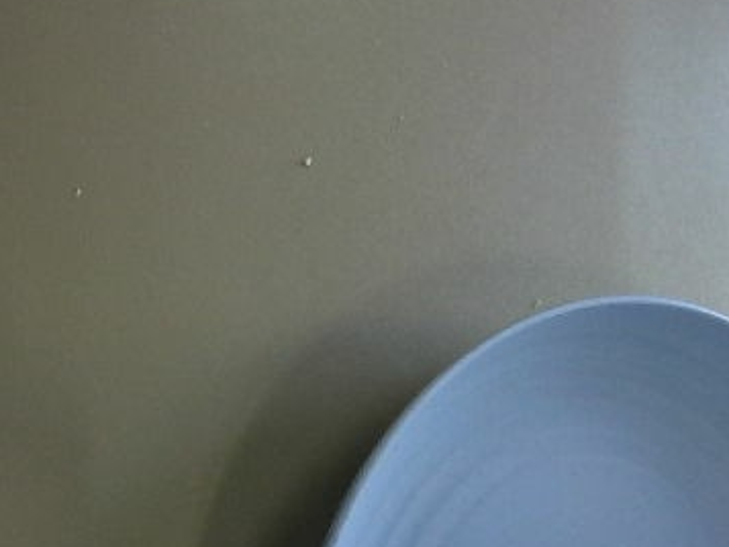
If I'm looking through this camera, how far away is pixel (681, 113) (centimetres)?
Somewhere near 34.4cm.
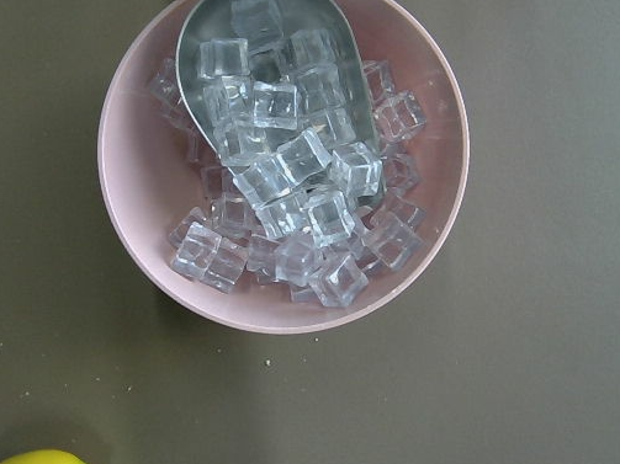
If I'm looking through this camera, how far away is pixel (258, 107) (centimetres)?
Somewhere near 31.6cm.
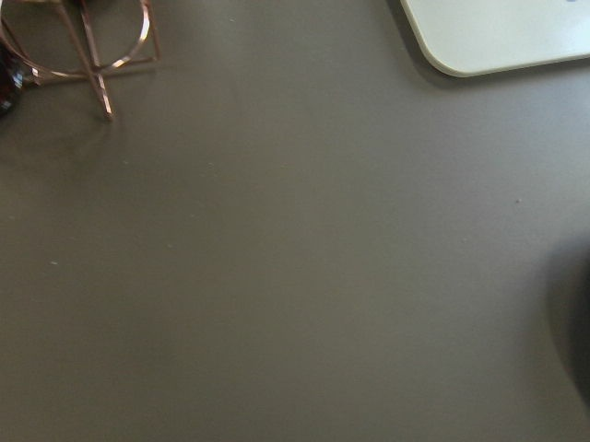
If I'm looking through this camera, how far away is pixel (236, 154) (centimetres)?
Somewhere near 31.3cm.
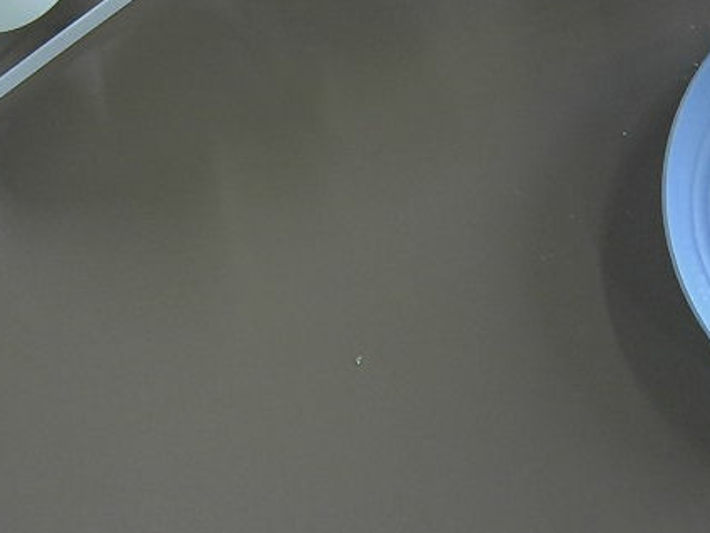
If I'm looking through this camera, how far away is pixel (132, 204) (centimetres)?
Somewhere near 40.1cm.
